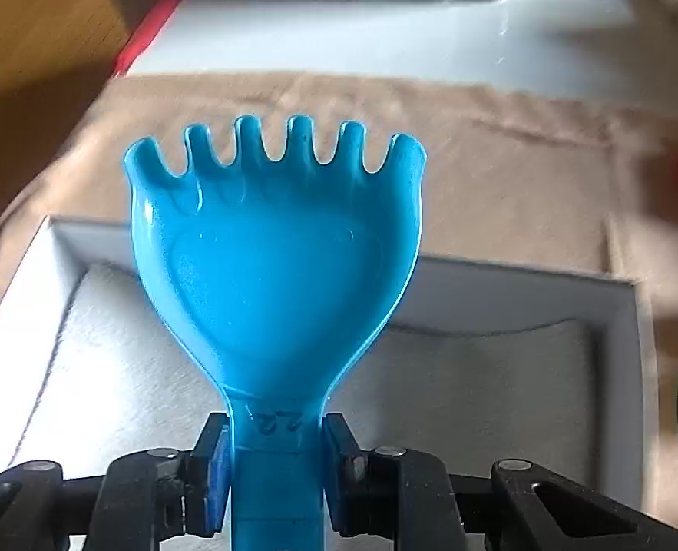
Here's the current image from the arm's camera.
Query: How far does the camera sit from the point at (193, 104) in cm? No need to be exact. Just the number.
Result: 52
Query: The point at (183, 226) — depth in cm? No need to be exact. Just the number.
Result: 17
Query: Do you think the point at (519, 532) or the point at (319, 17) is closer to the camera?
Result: point at (519, 532)
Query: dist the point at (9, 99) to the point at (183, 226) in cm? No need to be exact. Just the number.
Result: 118
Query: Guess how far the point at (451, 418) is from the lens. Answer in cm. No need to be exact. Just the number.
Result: 30
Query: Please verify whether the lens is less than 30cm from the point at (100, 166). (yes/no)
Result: no
